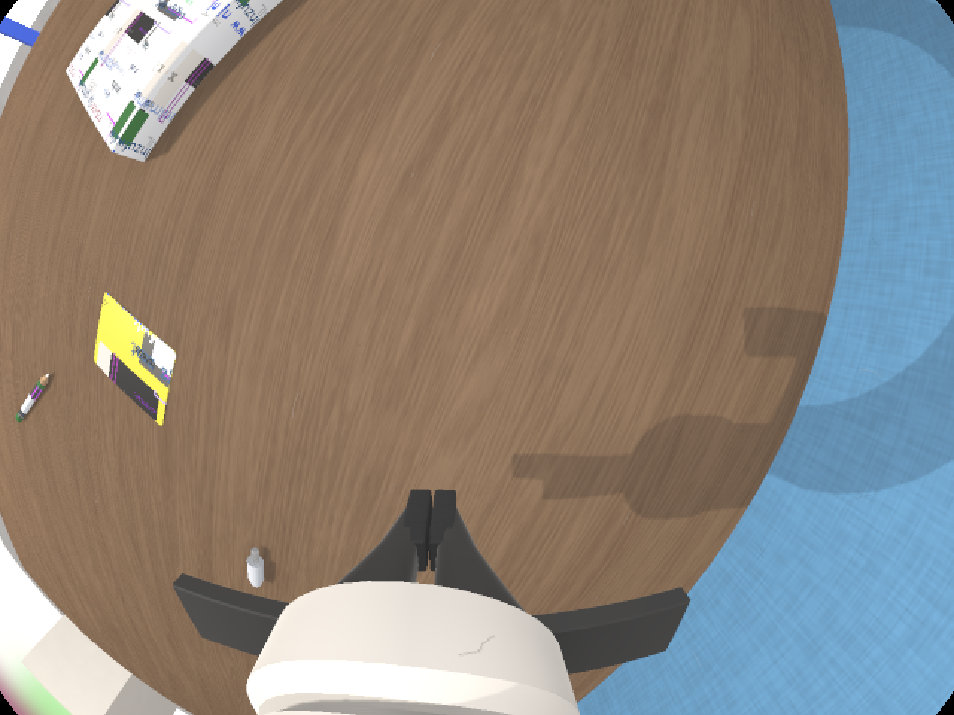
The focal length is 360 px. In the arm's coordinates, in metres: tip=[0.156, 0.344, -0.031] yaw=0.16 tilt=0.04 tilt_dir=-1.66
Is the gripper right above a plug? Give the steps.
Plug: pixel (255, 568)
Going straight down, the gripper lands at: (439, 454)
Gap right in the image ≈ -0.123 m
Gap up in the image ≈ -0.085 m
Image right, in the arm's axes = (cos(yaw), sin(yaw)) = (cos(0.16), sin(0.16)) = (0.987, 0.159)
Image up, in the arm's axes = (-sin(yaw), cos(yaw)) = (-0.159, 0.987)
Move = gap right × image right + gap up × image up = -0.123 × (0.987, 0.159) + (-0.085) × (-0.159, 0.987) = (-0.108, -0.103) m
Goal = tip + move = (0.156, 0.344) + (-0.108, -0.103) = (0.048, 0.241) m
Distance to move = √((-0.108)² + (-0.103)²) = 0.149 m
Lined up (within 0.02 m)? 0.149 ≥ 0.02, so no
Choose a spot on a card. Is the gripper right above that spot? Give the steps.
Card: pixel (134, 358)
Going straight down, the gripper lands at: (439, 454)
Gap right in the image ≈ -0.197 m
Gap up in the image ≈ 0.048 m
Image right, in the arm's axes = (cos(yaw), sin(yaw)) = (cos(0.16), sin(0.16)) = (0.987, 0.159)
Image up, in the arm's axes = (-sin(yaw), cos(yaw)) = (-0.159, 0.987)
Move = gap right × image right + gap up × image up = -0.197 × (0.987, 0.159) + 0.048 × (-0.159, 0.987) = (-0.202, 0.016) m
Goal = tip + move = (0.156, 0.344) + (-0.202, 0.016) = (-0.046, 0.360) m
Distance to move = √((-0.202)² + 0.016²) = 0.203 m
Lined up (within 0.02 m)? 0.203 ≥ 0.02, so no
